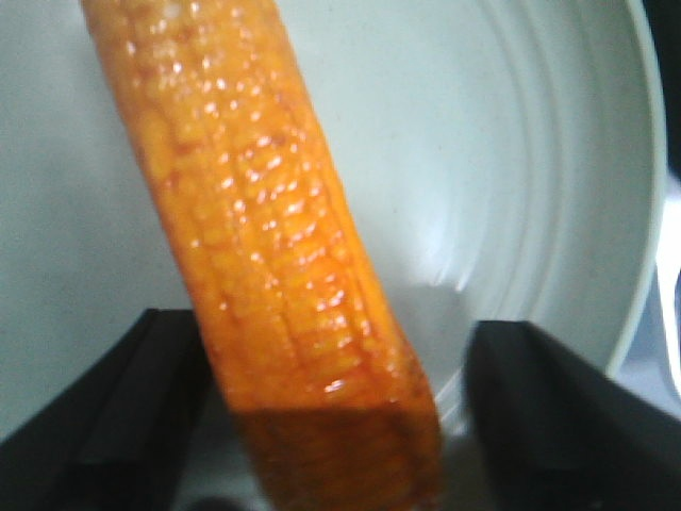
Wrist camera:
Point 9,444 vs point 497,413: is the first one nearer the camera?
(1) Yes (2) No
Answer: 1
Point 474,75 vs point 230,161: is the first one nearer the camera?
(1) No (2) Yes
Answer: 1
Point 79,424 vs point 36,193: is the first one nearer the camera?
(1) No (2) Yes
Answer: 2
